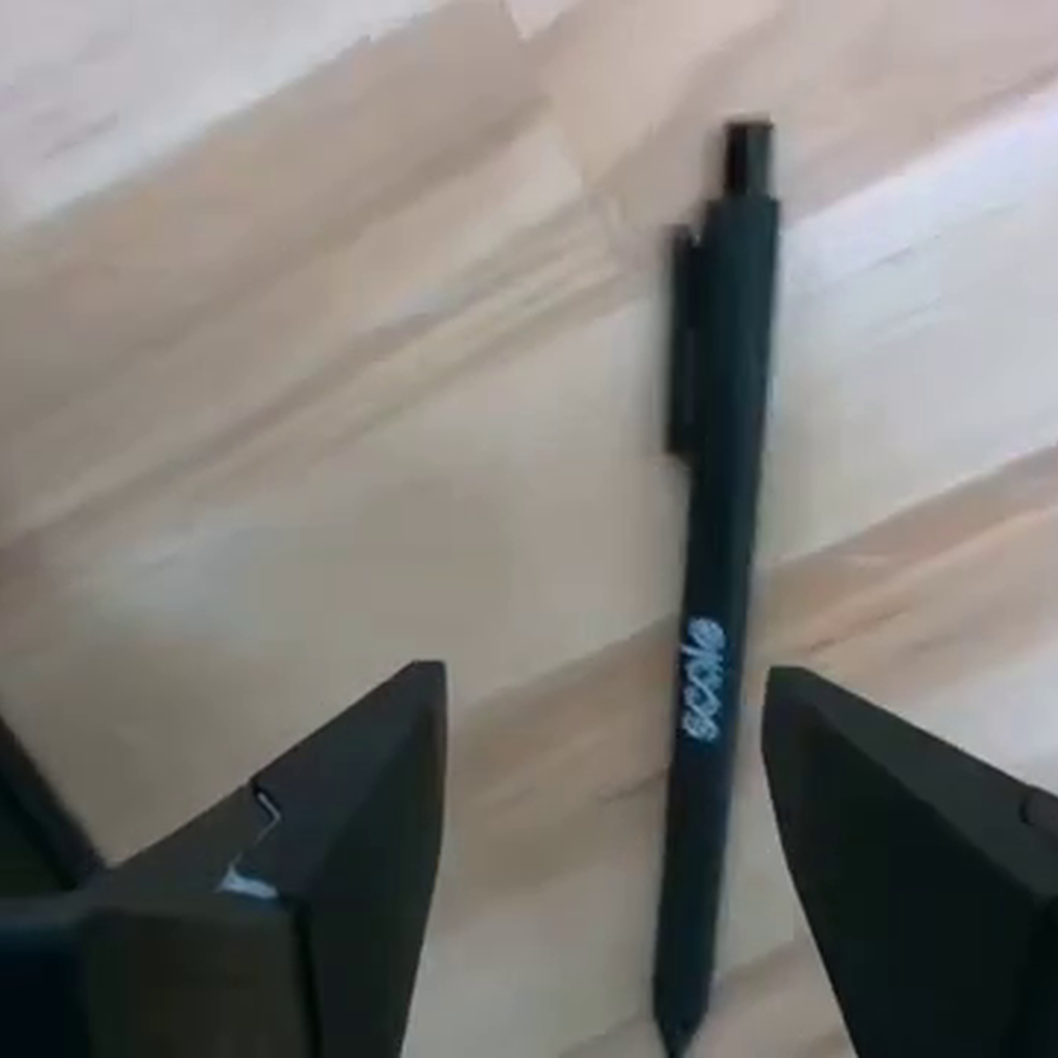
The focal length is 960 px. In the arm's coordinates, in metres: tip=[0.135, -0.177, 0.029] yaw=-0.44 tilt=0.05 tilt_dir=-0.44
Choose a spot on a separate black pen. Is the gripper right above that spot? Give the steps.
Separate black pen: at (715, 592)
Going straight down, the gripper lands at: (575, 586)
Error right in the image ~ 0.019 m
Error up in the image ~ 0.002 m
Image right, in the arm's axes = (cos(yaw), sin(yaw)) = (cos(-0.44), sin(-0.44)) = (0.905, -0.426)
Image up, in the arm's axes = (-sin(yaw), cos(yaw)) = (0.426, 0.905)
Move = error right * image right + error up * image up = 0.019 * (0.905, -0.426) + 0.002 * (0.426, 0.905) = (0.018, -0.006) m
New position = tip + move = (0.135, -0.177) + (0.018, -0.006) = (0.153, -0.183) m
Distance to move = sqrt(0.018**2 + (-0.006)**2) = 0.019 m
Lined up (within 0.02 m)? 0.019 < 0.02, so yes
